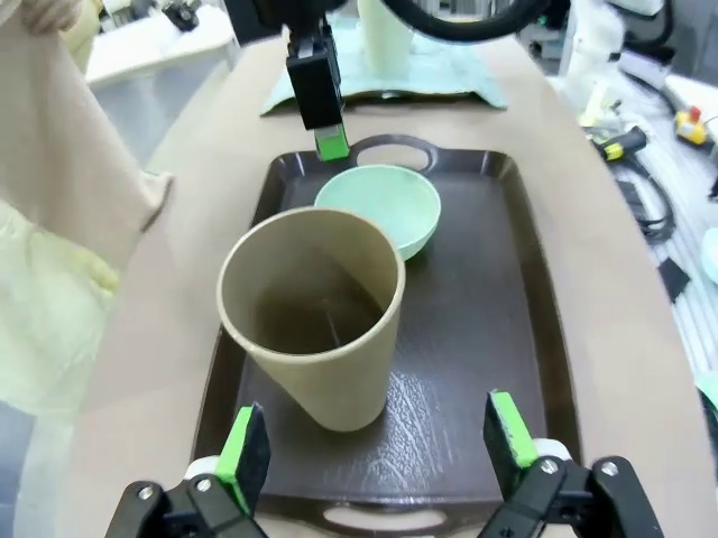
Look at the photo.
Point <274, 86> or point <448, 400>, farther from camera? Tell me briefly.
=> Depth comparison of point <274, 86> and point <448, 400>: the farther is point <274, 86>.
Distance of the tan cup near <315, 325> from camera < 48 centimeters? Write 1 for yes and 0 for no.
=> 1
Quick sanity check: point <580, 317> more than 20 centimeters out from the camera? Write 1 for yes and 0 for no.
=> 1
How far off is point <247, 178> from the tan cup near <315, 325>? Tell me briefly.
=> Taking depth into account, the tan cup near <315, 325> and point <247, 178> are 28.6 centimeters apart.
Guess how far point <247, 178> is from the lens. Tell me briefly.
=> The camera sees point <247, 178> at a depth of 49.1 centimeters.
